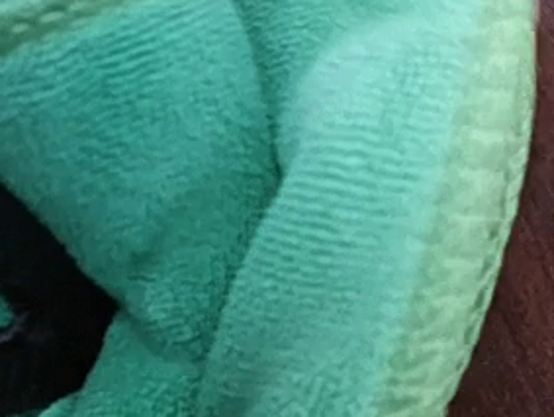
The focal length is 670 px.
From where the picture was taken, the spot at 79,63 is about 0.08 m away.
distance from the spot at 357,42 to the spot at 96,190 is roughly 0.04 m
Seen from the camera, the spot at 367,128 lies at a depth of 0.09 m.
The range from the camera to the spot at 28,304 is 0.09 m.
